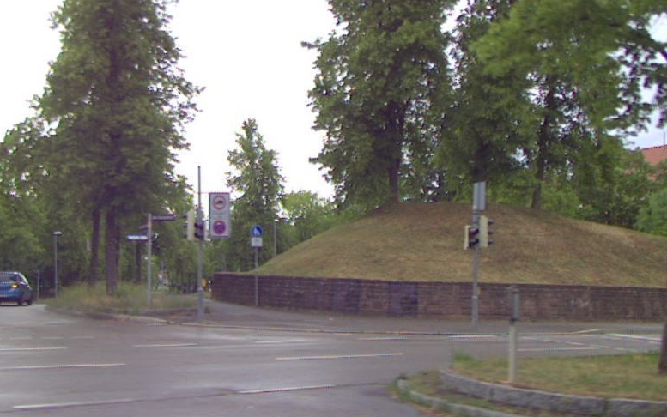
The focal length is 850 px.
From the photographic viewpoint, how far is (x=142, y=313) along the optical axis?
78.4ft

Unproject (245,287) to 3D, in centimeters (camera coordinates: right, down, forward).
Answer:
(-325, 279, 3097)

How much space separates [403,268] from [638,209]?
29.8 metres

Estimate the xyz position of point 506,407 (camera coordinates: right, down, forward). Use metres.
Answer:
(1.73, 1.98, 8.96)

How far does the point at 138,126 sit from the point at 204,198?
14.1 feet

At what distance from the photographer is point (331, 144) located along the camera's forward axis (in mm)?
39466

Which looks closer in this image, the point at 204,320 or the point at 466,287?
the point at 204,320

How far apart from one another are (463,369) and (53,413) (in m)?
4.82

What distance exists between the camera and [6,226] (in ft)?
173

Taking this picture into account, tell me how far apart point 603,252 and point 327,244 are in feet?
39.3

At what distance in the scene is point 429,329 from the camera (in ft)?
76.3

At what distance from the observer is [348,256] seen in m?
31.9

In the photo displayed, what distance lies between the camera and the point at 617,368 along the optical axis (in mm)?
11112

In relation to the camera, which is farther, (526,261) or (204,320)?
(526,261)

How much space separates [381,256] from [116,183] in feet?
32.7

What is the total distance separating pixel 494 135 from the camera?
37192 mm

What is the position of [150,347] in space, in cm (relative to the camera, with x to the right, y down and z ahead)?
(-326, 238, 1470)

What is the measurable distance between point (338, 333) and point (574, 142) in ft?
78.0

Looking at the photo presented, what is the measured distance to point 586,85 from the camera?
491 inches

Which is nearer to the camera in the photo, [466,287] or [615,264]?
[466,287]

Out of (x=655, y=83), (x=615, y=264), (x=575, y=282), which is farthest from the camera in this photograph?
(x=615, y=264)

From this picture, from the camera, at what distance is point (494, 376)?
9701 millimetres

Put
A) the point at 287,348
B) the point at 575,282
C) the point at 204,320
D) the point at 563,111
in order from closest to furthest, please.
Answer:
the point at 287,348
the point at 204,320
the point at 575,282
the point at 563,111
